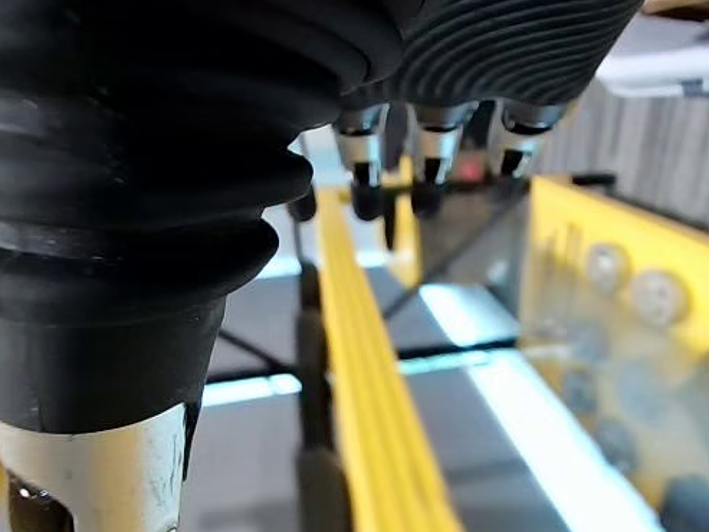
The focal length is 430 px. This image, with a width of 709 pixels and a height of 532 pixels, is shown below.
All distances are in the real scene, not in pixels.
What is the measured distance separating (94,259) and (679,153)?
983mm

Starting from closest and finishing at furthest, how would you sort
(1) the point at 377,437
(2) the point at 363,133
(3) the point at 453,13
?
(3) the point at 453,13 → (2) the point at 363,133 → (1) the point at 377,437

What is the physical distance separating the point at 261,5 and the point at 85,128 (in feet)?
0.075

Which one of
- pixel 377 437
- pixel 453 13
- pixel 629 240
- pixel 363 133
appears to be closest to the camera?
pixel 453 13

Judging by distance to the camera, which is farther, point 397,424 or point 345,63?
point 397,424

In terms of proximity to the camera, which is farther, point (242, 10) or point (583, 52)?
point (583, 52)

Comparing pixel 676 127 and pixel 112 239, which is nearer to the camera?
pixel 112 239

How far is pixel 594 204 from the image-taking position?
73.8cm

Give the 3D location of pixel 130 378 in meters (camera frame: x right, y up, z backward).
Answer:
(-0.031, -0.016, -0.061)

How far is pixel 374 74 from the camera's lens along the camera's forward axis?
0.072m

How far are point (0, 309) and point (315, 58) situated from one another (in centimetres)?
4.9

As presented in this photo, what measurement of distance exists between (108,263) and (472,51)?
2.70 inches

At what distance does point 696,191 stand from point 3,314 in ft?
3.165

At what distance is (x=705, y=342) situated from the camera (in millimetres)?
539

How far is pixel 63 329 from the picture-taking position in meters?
0.055

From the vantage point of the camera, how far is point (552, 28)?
7.3 centimetres

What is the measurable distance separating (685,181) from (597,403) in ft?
1.431

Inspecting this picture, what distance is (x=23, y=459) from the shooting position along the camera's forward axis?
0.061 meters

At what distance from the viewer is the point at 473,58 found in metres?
0.080

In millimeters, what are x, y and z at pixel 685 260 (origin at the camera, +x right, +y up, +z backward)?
(444, 7, -565)

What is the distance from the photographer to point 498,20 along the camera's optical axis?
71 mm

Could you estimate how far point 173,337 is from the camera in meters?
0.064

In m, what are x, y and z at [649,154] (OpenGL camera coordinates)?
(0.589, 0.223, -0.850)
